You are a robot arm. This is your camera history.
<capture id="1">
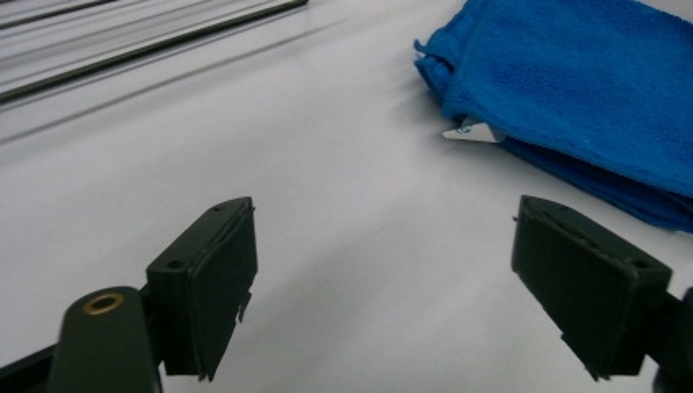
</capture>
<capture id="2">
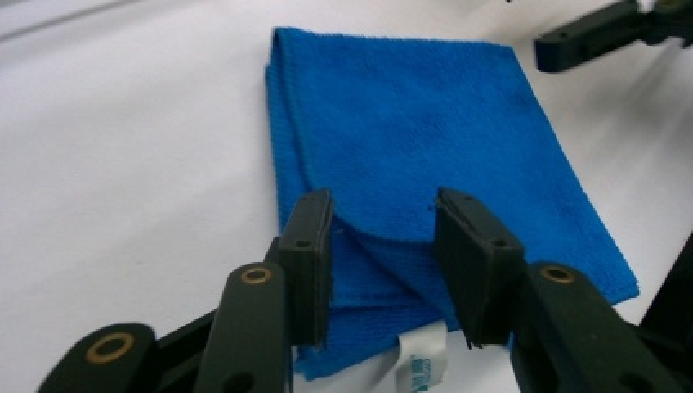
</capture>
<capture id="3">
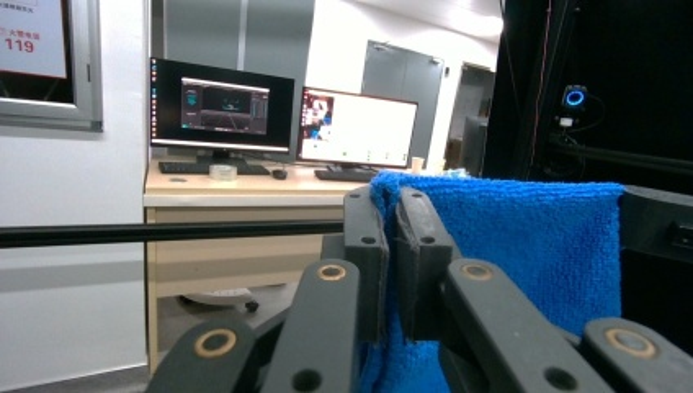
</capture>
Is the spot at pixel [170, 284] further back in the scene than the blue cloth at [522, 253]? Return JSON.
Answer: {"estimate": true}
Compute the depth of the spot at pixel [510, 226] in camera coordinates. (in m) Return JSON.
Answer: {"estimate_m": 0.16}
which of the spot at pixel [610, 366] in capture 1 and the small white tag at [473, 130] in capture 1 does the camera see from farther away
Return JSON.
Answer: {"estimate": "small white tag at [473, 130] in capture 1"}
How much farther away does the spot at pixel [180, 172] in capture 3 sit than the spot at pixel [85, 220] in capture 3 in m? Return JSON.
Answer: {"estimate_m": 0.27}
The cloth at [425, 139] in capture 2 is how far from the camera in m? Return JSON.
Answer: {"estimate_m": 0.18}
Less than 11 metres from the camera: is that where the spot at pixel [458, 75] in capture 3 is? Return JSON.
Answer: {"estimate": true}
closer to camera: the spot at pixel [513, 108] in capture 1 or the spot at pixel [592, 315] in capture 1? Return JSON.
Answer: {"estimate": "spot at pixel [592, 315] in capture 1"}
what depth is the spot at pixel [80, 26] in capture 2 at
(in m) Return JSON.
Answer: {"estimate_m": 0.17}
